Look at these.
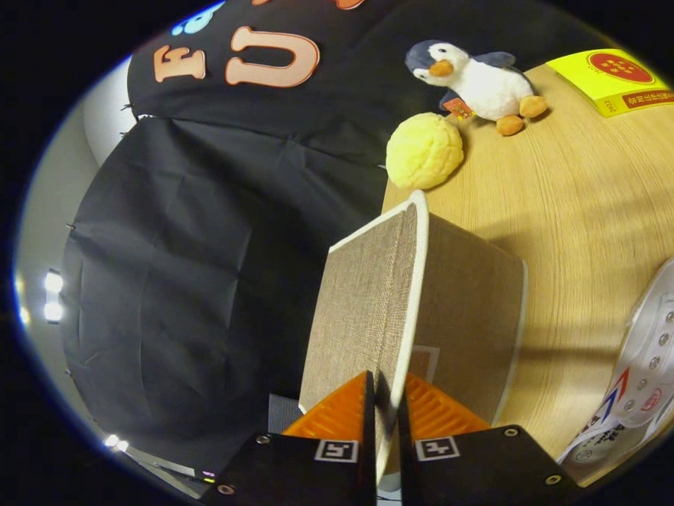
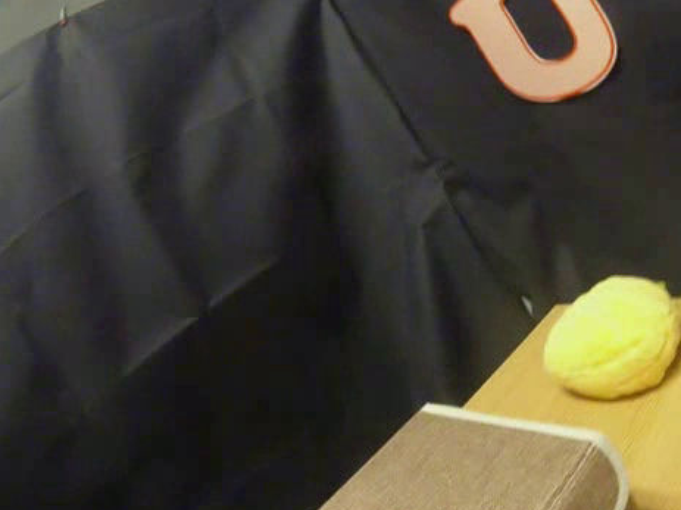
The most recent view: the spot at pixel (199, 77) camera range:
1072 millimetres
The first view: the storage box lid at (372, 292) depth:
179 millimetres
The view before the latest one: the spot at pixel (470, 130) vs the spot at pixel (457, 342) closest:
the spot at pixel (457, 342)
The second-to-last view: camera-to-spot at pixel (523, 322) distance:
200 millimetres
